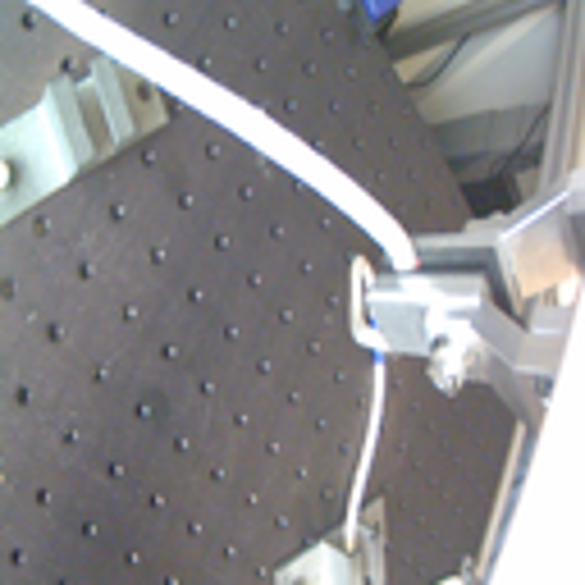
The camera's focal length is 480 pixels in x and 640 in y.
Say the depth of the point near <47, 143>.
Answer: 7.4 inches
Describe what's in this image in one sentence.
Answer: A metal gripper on the right is at a white cable above a dark perforated table, with light metal fixtures at the left and bottom edges.
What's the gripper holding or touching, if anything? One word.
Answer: Cable
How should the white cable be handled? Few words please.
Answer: Gently, without kinking or yanking it
